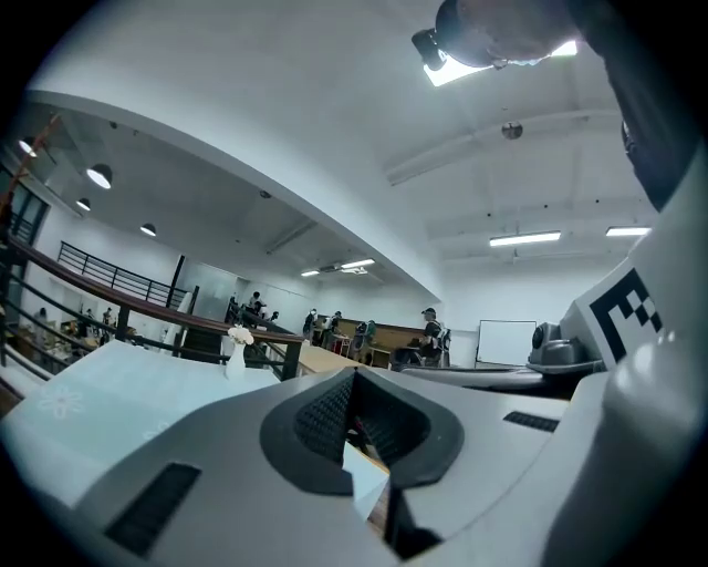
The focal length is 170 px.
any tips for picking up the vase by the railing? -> grip gently and keep it upright
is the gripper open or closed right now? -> looks closed, tips together
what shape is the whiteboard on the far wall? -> rectangular
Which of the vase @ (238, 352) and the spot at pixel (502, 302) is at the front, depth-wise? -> vase @ (238, 352)
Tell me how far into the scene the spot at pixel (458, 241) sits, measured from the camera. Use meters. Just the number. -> 3.27
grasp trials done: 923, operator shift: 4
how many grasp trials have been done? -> 923 trials
